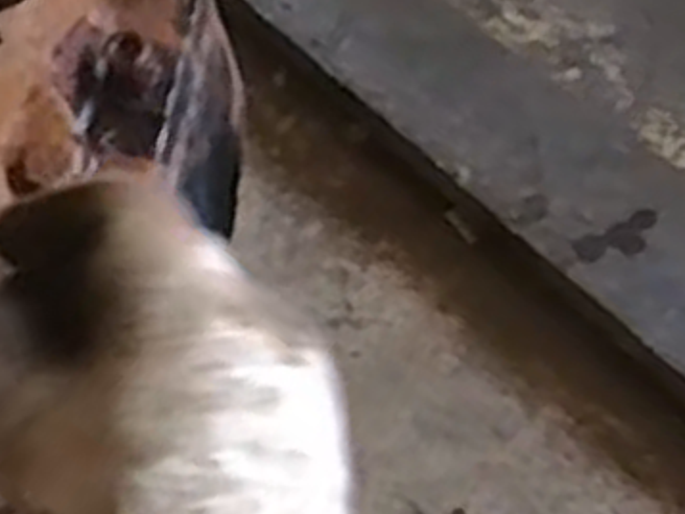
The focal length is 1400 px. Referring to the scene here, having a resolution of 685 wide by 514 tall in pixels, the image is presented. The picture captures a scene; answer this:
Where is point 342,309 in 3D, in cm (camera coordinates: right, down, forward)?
(0.0, 2.5, 67.3)

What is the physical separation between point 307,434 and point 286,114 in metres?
0.403

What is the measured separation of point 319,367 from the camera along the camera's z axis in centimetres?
34.7

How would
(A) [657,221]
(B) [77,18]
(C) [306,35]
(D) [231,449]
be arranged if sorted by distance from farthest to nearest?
(C) [306,35] → (A) [657,221] → (B) [77,18] → (D) [231,449]

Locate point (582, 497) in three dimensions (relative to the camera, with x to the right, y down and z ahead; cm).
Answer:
(10.7, 10.8, 62.1)

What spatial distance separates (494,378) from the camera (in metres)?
0.652

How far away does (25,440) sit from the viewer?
1.096 ft

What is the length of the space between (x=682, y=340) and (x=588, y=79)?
0.141 metres

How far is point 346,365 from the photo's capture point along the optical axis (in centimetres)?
65.8

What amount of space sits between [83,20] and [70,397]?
17.1 centimetres

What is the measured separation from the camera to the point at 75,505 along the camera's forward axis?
0.322m

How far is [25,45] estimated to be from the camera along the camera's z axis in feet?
1.405

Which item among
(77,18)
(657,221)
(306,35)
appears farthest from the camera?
(306,35)

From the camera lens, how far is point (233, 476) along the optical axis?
12.57 inches

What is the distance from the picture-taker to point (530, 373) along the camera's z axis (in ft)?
2.132

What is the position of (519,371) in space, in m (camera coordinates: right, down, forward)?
(0.082, 0.053, 0.651)

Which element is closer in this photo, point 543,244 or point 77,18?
point 77,18

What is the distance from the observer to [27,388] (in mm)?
337

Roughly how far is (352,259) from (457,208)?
0.058 meters

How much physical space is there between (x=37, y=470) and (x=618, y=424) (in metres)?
0.361

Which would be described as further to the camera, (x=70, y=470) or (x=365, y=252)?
(x=365, y=252)

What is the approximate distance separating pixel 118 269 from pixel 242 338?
0.114 feet

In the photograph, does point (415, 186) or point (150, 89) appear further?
point (415, 186)
